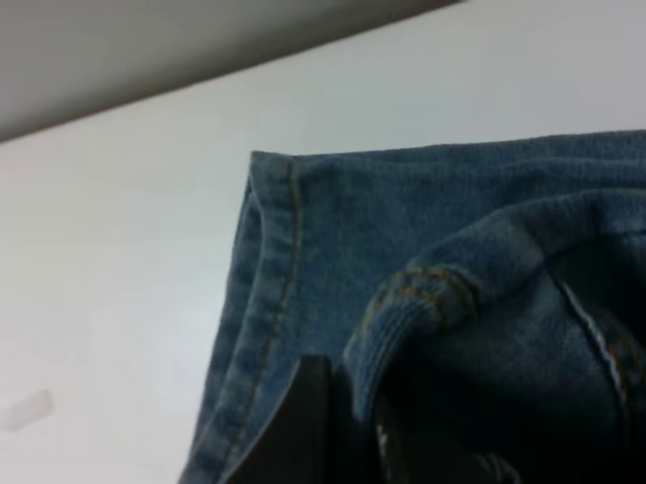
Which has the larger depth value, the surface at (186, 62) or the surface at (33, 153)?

The surface at (33, 153)

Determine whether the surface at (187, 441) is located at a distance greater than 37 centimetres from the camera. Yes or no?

No

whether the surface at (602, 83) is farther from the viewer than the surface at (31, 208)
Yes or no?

No

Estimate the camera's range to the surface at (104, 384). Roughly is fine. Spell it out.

Twenty-eight centimetres

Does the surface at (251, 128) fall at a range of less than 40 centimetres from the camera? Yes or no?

Yes

